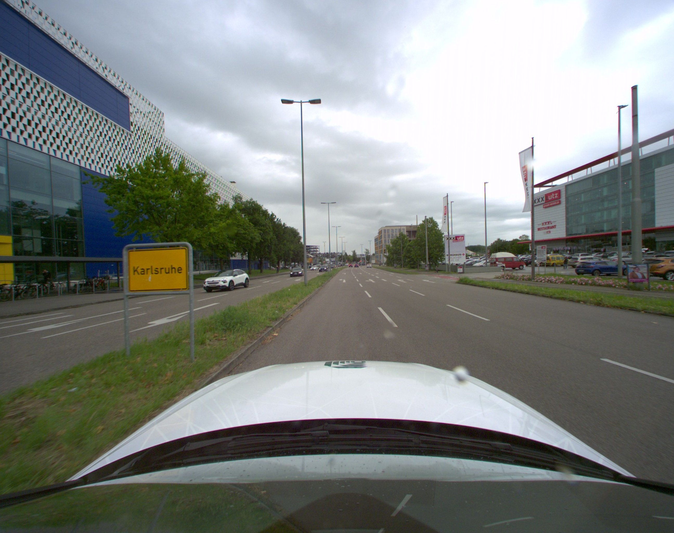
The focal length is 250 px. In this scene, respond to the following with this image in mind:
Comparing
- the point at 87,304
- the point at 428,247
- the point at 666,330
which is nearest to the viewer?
the point at 666,330

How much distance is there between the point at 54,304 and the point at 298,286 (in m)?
12.9

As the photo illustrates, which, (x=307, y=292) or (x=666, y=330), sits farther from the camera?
(x=307, y=292)

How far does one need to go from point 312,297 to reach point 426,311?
5.60m

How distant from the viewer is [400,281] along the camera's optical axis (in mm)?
23490

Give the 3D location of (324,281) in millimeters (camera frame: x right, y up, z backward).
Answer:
(-1476, -1391, -21640)

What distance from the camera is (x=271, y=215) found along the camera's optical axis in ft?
194

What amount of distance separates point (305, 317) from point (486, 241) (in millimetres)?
39714

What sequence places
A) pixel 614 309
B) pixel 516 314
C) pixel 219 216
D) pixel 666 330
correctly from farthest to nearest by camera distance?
1. pixel 219 216
2. pixel 614 309
3. pixel 516 314
4. pixel 666 330

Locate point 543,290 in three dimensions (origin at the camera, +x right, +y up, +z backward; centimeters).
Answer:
(1036, -128, -1298)

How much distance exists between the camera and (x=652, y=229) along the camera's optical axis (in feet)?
185

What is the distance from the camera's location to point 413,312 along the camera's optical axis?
831 centimetres

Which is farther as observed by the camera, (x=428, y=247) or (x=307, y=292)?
(x=428, y=247)

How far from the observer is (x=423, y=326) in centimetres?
640

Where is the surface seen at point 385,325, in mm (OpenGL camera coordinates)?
(1124, -1523, -6469)

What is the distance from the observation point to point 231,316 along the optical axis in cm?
558

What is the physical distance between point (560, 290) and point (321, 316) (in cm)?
1213

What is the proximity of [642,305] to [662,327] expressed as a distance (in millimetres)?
3298

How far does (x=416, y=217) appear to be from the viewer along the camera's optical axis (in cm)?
5233

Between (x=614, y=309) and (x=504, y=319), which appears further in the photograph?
(x=614, y=309)

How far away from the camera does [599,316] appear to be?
7498 mm

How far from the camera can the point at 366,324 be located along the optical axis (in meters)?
6.60

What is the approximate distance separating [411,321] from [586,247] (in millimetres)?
96891
